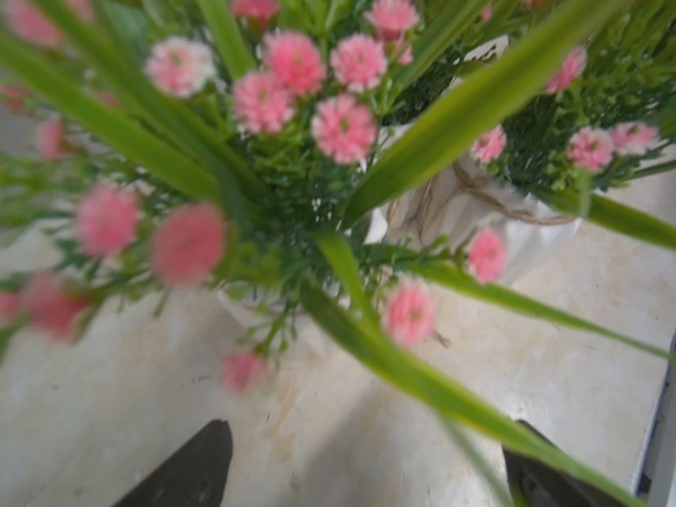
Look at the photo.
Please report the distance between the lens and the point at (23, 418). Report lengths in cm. 15.3cm
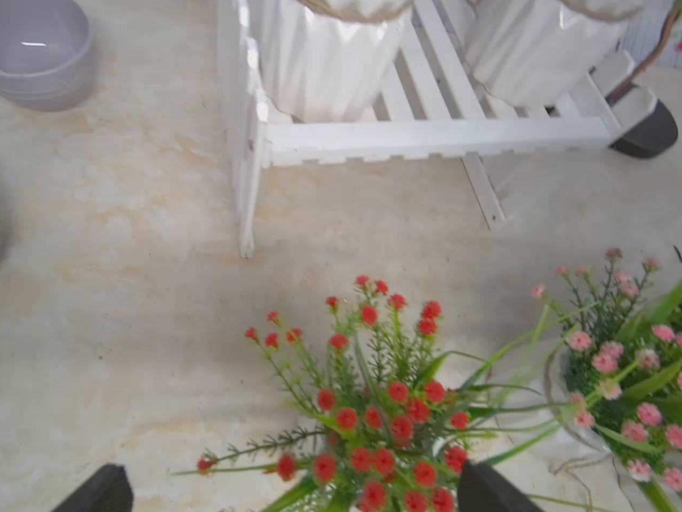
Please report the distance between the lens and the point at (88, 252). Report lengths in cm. 28.9cm
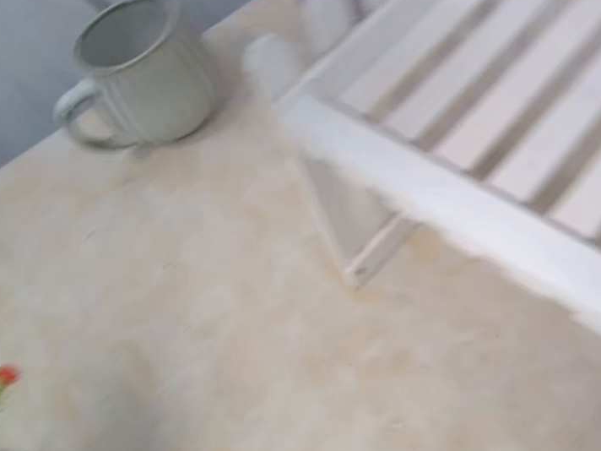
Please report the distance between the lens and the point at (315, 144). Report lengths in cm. 26.8cm
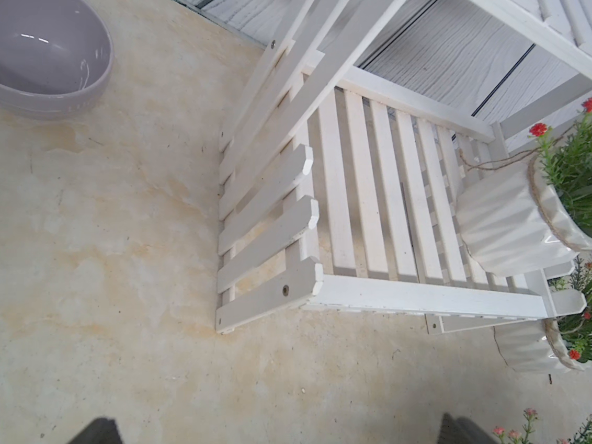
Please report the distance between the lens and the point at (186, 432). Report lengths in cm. 28.0cm
